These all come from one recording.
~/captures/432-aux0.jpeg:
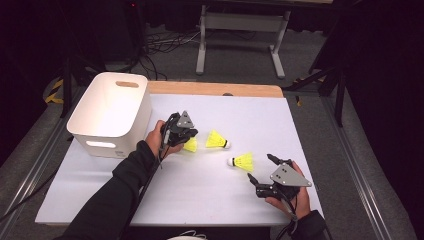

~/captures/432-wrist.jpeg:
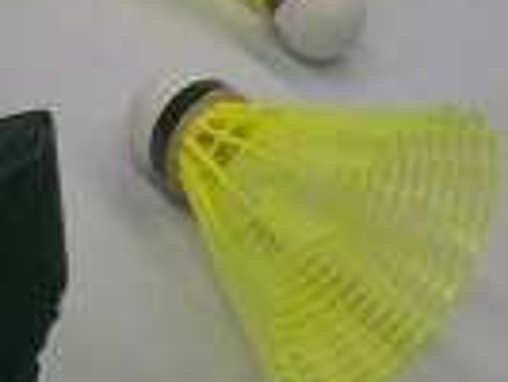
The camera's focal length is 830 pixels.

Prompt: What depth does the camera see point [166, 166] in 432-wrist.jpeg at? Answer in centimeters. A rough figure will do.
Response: 19

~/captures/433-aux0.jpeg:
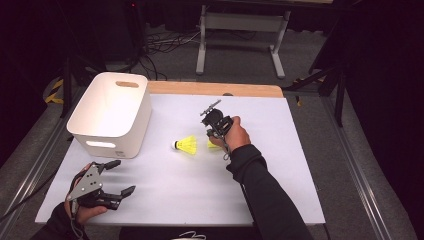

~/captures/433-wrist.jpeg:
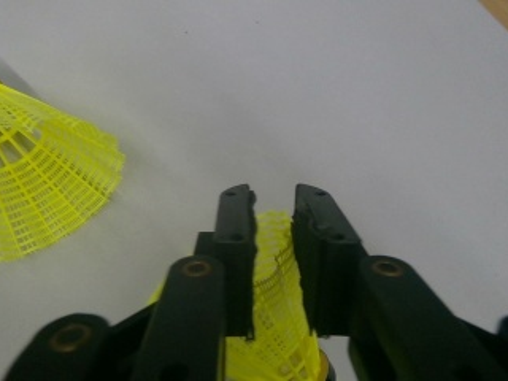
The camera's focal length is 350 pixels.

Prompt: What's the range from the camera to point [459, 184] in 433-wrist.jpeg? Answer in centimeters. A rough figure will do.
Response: 19

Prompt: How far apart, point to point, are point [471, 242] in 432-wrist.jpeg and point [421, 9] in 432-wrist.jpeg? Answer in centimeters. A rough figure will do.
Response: 12

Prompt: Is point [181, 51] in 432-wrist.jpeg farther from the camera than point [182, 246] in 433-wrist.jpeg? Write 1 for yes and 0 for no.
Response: 1

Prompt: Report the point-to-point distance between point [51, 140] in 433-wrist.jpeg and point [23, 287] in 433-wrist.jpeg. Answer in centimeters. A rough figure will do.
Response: 6

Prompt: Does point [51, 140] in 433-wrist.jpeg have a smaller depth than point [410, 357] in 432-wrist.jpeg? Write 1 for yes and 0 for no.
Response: 1

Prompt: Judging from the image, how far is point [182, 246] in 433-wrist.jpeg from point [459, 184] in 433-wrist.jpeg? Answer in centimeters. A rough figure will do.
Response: 15

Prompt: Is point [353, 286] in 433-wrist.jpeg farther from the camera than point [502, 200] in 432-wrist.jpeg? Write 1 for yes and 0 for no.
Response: 0

